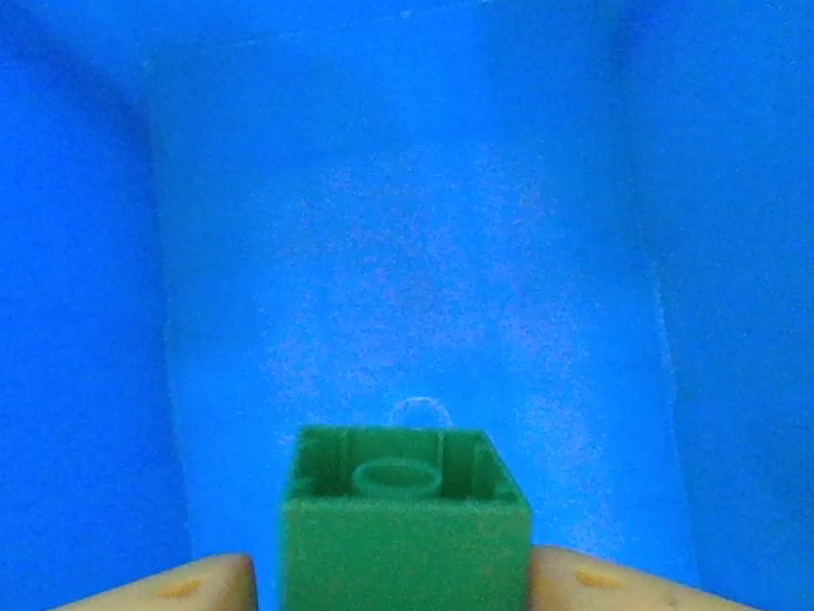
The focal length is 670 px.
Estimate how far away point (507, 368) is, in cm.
16.9
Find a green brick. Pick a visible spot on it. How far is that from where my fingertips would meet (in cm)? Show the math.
Where the fingertips would meet: at (389, 582), depth: about 9.3 cm
Green brick: at (404, 521), depth: about 8.2 cm
Ahead = object depth - fingertip depth = 8.2 - 9.3 = -1.1 cm
Right of the fingertips: about 0.2 cm
Down from the fingertips: about -1.2 cm
Straight-line distance = sqrt(ahead^2 + right^2 + down^2) = sqrt((-1.1)^2 + 0.2^2 + (-1.2)^2) = 1.6 cm
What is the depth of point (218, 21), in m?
0.17
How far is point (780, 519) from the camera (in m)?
0.12
